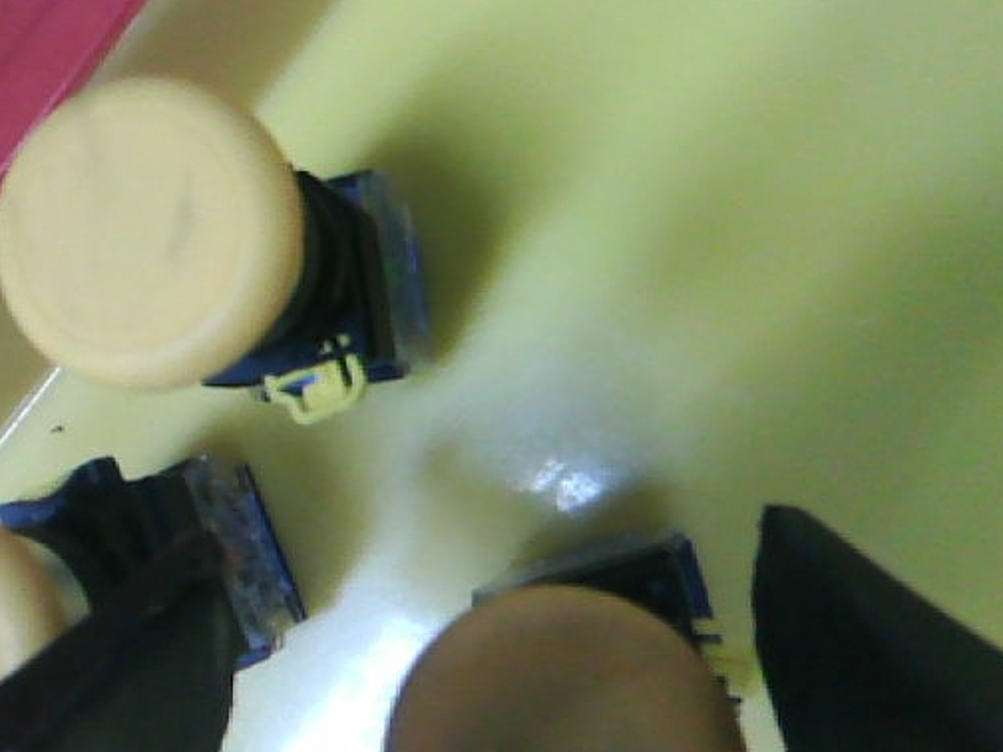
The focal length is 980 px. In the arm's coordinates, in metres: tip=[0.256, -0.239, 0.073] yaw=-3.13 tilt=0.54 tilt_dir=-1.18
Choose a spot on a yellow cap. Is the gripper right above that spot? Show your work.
Yellow cap: at (150, 211)
Spot straight below the gripper: (506, 598)
Error right in the picture: about -0.038 m
Error up in the picture: about 0.045 m
Picture right, in the arm's axes = (cos(yaw), sin(yaw)) = (cos(-3.13), sin(-3.13)) = (-1.000, -0.012)
Picture up, in the arm's axes = (-sin(yaw), cos(yaw)) = (0.012, -1.000)
Move = error right * picture right + error up * picture up = -0.038 * (-1.000, -0.012) + 0.045 * (0.012, -1.000) = (0.039, -0.045) m
New position = tip + move = (0.256, -0.239) + (0.039, -0.045) = (0.295, -0.284) m
Length of the move = sqrt(0.039^2 + (-0.045)^2) = 0.060 m
Lined up (within 0.02 m)? 0.060 >= 0.02, so no
